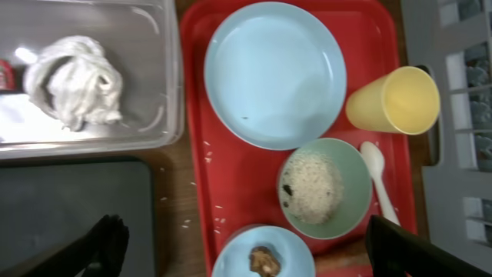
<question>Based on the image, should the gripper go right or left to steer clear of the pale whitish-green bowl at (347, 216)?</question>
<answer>left</answer>
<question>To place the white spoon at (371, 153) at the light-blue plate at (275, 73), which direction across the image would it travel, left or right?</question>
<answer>left</answer>
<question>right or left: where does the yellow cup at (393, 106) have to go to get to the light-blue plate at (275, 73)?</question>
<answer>left</answer>
